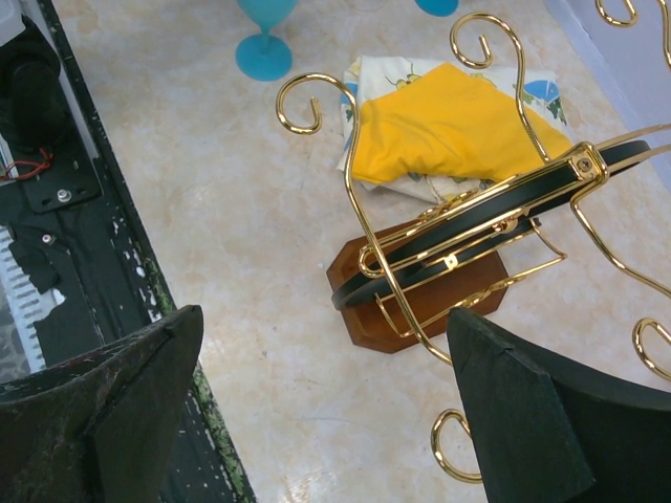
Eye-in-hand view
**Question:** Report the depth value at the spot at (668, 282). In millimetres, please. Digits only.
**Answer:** 567

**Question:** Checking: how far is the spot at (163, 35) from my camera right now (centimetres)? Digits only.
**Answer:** 52.8

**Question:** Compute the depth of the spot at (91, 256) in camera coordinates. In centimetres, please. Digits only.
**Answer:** 43.6

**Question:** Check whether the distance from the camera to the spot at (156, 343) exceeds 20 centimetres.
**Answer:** Nope.

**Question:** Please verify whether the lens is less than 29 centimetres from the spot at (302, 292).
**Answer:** Nope.

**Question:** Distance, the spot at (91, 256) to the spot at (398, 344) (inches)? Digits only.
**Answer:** 13.7

